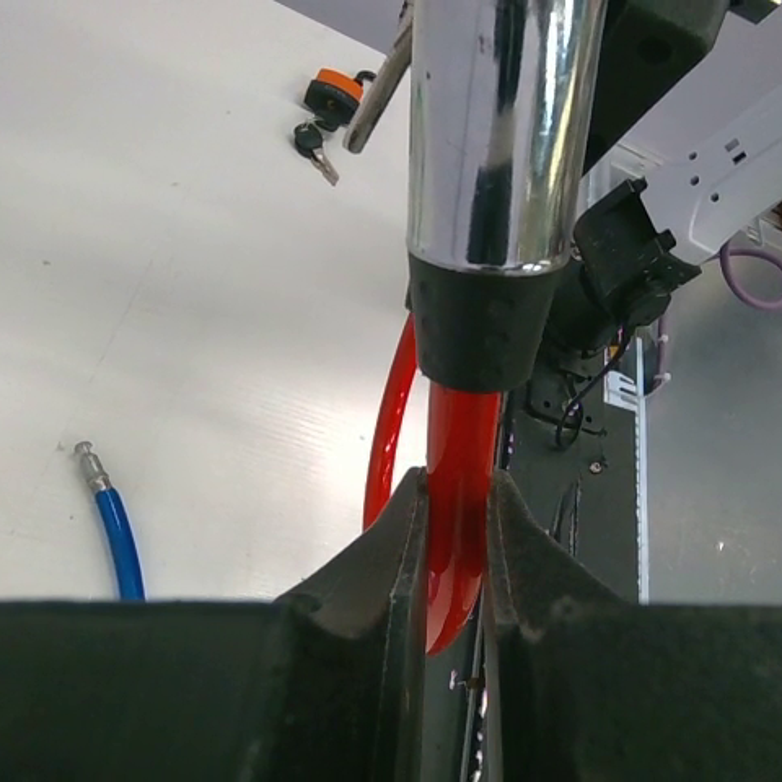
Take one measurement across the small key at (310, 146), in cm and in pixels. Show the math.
Real span ≈ 4.4 cm
Opposite edges: (301, 123), (321, 173)
Apparent span = √((321 - 301)² + (173 - 123)²) = 54 px
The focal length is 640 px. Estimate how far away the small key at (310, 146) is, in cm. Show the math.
Distance from the camera = focal length × real span / apparent span = 640 × 4.4 / 54 = 52.1 cm
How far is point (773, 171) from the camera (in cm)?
39.4
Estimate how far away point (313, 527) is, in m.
0.405
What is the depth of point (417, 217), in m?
0.088
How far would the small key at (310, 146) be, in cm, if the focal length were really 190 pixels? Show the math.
Distance from the camera = focal length × real span / apparent span = 190 × 4.4 / 54 = 15.5 cm
